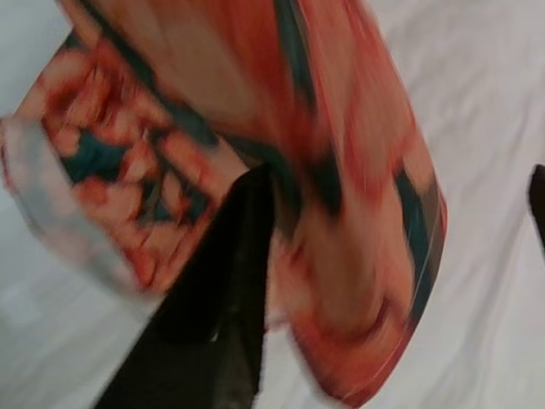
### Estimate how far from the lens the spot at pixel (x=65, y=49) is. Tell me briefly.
The distance from the camera to the spot at pixel (x=65, y=49) is 23.2 inches.

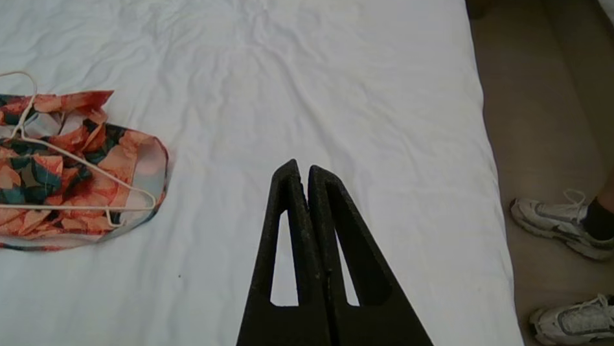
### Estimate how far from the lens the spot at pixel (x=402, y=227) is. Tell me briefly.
The distance from the camera to the spot at pixel (x=402, y=227) is 23.9 inches.

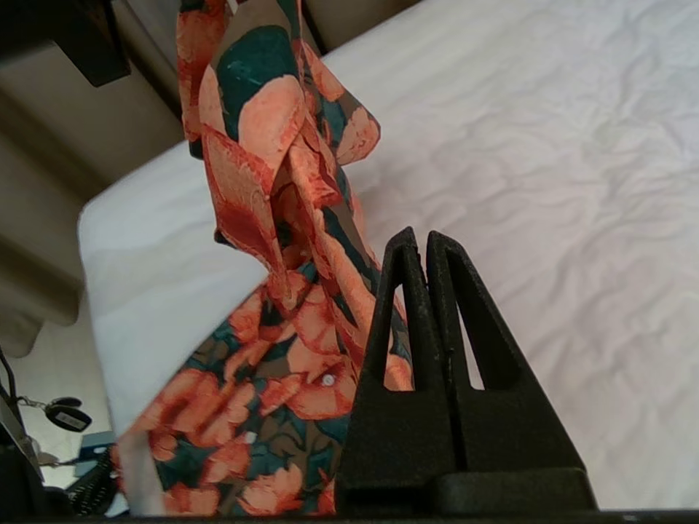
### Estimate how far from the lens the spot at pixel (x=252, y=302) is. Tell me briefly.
The distance from the camera to the spot at pixel (x=252, y=302) is 25.1 inches.

